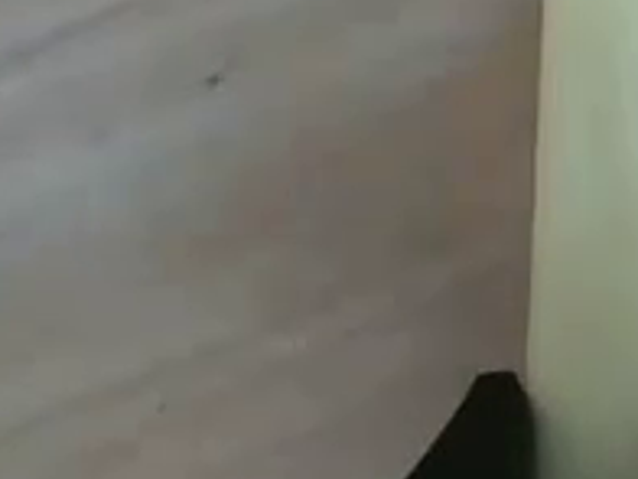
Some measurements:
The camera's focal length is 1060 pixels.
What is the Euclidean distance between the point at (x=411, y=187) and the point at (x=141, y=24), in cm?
Around 3.2 cm.

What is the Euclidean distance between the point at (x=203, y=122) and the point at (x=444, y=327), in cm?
Around 3.4 cm.

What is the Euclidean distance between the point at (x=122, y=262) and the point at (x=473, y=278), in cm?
Around 3.7 cm.

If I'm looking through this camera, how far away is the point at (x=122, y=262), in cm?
Around 11.5 cm.

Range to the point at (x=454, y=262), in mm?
Around 116 mm.

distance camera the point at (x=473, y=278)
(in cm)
Around 11.6 cm.

